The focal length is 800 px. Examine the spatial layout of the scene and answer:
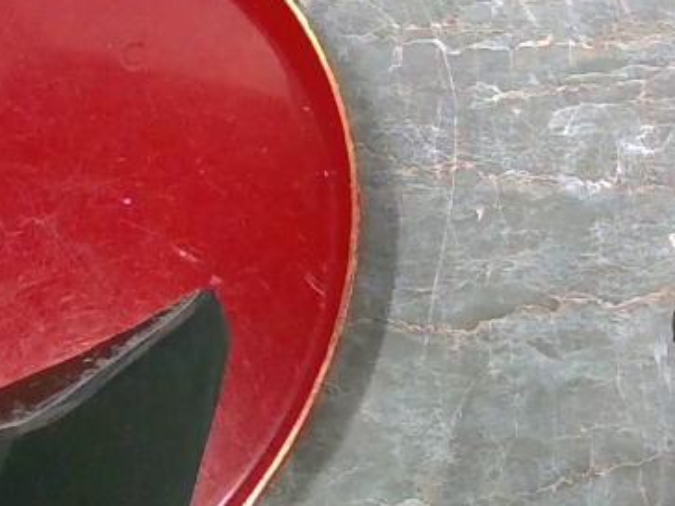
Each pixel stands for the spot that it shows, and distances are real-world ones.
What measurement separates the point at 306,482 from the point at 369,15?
0.590ft

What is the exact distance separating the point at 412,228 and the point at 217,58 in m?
0.101

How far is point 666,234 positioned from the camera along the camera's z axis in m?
0.283

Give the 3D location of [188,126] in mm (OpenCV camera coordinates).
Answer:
(-54, -47, 308)

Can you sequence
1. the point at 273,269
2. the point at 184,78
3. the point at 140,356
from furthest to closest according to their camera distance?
the point at 184,78, the point at 273,269, the point at 140,356

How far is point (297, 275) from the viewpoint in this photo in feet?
0.942

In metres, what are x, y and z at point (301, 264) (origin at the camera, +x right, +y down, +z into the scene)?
(-0.012, 0.004, 0.288)

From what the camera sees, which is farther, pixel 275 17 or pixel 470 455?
pixel 275 17

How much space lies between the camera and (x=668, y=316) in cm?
27.4

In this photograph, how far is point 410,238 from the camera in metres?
0.291

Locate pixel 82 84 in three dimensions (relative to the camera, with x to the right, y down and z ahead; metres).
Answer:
(-0.095, -0.064, 0.318)

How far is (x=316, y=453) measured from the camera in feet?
0.894

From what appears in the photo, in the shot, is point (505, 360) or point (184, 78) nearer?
point (505, 360)

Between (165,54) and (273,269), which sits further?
(165,54)

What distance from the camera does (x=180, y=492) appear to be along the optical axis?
5.18 inches

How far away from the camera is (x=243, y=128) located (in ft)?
1.004

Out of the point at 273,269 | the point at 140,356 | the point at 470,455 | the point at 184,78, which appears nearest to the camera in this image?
the point at 140,356

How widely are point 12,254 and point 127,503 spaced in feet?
0.690

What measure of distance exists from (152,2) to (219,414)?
0.164 m

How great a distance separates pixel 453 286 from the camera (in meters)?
0.284

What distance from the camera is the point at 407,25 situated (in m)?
0.318

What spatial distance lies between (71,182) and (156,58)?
5.7 centimetres

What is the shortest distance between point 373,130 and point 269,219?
52mm
